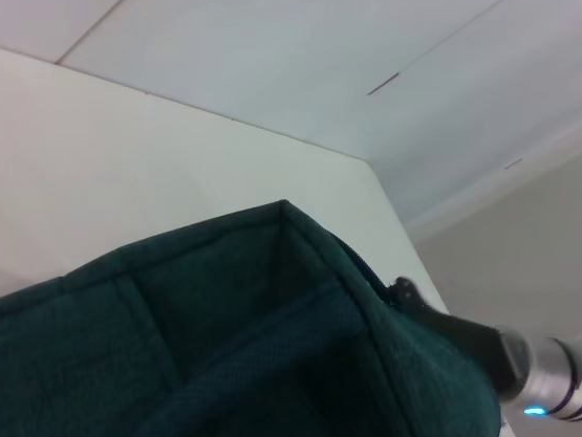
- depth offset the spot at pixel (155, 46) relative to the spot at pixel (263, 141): -206 mm.
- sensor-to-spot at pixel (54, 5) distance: 430 mm.
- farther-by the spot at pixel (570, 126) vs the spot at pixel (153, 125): 689 mm.
